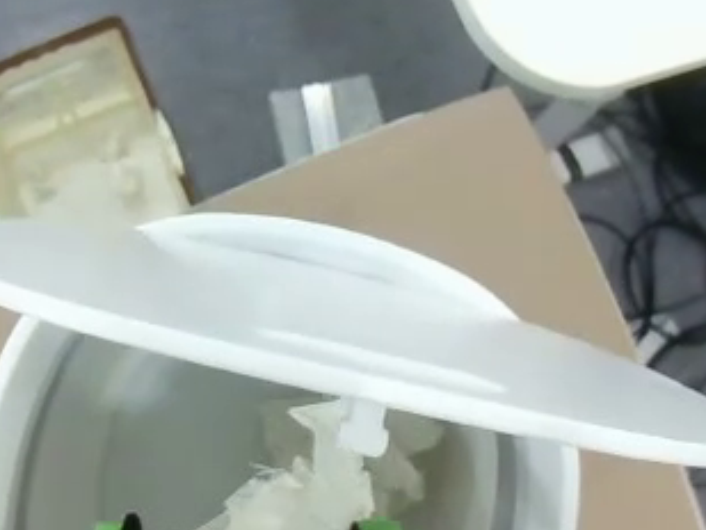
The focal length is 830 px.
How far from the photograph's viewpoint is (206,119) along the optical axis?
1.23 metres

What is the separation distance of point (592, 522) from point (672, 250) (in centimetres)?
106.3

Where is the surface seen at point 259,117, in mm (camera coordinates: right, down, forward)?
(-138, -223, 1238)

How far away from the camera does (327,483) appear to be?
5.42 inches

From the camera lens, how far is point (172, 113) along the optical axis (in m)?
1.22

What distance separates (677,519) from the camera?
12.28 inches

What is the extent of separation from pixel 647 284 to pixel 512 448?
1.15m

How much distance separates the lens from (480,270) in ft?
1.05

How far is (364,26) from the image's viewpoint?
1.28 meters

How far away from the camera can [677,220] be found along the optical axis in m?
1.29

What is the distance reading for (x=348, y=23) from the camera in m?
1.28

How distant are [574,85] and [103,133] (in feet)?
2.89

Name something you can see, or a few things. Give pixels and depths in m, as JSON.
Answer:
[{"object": "white bin", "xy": [30, 432], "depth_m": 0.173}]

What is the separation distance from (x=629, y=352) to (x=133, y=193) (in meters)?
0.89

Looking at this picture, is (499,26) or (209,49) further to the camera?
(209,49)

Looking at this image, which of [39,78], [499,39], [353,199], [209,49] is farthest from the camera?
[209,49]

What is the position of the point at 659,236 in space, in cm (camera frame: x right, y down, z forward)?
(49.1, -5.2, 127.6)

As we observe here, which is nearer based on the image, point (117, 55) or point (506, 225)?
point (506, 225)
